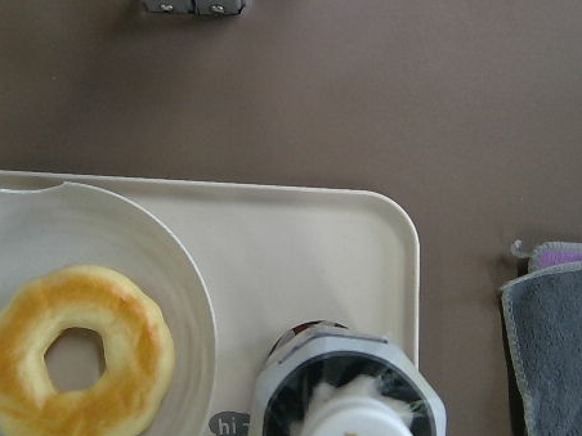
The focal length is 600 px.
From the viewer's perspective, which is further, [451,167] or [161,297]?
[451,167]

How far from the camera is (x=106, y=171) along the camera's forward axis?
1.231 feet

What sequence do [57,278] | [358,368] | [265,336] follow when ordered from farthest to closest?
[265,336] > [57,278] > [358,368]

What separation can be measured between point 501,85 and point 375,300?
162 mm

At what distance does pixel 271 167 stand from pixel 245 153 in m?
0.02

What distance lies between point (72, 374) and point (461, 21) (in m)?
0.33

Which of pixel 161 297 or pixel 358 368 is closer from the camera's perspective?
pixel 358 368

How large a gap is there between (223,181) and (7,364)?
0.16m

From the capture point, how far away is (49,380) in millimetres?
335

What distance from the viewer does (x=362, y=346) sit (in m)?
0.19

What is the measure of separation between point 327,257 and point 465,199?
0.308ft

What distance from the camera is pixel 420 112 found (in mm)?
383

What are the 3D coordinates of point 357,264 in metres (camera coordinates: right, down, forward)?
(0.040, 0.028, 0.366)

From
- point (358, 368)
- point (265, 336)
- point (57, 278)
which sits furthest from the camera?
point (265, 336)

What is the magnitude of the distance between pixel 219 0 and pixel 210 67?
4.3cm

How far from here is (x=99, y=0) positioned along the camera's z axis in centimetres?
39.4

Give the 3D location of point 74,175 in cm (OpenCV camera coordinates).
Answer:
(-13.6, -2.7, 36.9)

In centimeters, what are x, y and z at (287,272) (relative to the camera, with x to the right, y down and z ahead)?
(-0.2, 3.3, 36.5)

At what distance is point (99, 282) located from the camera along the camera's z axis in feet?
1.09

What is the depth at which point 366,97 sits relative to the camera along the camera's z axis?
0.39 meters

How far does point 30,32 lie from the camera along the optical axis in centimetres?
39.0

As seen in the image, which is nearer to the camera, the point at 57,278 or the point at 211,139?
the point at 57,278

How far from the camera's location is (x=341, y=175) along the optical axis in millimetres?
377
